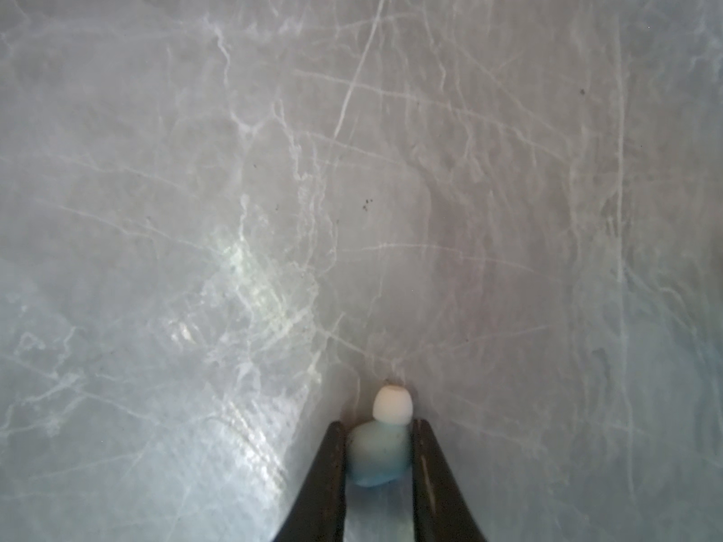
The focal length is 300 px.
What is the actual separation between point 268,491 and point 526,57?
163 millimetres

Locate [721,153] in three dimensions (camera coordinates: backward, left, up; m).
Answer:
(-0.098, -0.128, 0.039)

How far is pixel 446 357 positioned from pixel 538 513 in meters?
0.056

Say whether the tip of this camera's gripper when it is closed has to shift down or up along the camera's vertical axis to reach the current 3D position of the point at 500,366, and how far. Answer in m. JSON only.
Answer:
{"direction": "up", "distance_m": 0.018}

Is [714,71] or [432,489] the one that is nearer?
[432,489]

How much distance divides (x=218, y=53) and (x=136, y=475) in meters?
0.133

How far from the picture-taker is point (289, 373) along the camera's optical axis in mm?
102

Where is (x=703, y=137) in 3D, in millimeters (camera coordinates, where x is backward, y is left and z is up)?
(-99, -122, 44)

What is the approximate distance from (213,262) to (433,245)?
74 mm

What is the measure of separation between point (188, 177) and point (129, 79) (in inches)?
1.50

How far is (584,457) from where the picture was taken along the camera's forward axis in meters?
0.098

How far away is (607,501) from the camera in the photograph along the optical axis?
3.81 inches

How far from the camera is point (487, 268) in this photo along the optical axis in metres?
0.100

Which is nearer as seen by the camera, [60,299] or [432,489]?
[432,489]

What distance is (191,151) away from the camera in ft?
0.346

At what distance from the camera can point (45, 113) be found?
0.354ft

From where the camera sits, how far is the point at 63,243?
106 millimetres

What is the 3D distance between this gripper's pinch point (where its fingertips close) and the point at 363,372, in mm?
18

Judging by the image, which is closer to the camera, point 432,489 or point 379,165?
point 432,489

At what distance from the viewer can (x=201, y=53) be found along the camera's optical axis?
0.349 feet

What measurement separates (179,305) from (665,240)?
16.6 cm

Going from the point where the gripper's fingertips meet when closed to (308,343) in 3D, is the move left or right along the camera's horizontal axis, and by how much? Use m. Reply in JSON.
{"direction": "left", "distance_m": 0.022}

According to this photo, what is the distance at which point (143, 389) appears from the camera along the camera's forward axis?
10.4cm

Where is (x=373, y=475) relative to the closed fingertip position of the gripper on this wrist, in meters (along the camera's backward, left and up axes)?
(0.009, 0.001, -0.006)

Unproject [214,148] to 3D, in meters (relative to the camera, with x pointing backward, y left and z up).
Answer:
(-0.105, 0.049, 0.039)
